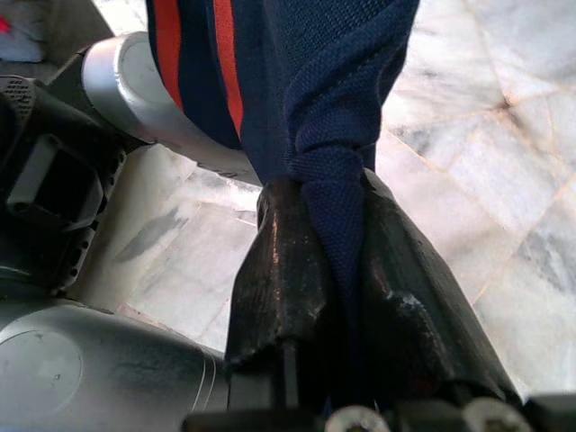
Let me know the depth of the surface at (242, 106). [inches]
5 in from the camera.
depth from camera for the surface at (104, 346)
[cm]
I'd say 20 cm.
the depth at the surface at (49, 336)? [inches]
8 in from the camera.
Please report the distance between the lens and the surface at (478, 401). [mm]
The depth is 64 mm.
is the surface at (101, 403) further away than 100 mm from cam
Yes
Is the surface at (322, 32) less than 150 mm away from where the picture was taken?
Yes
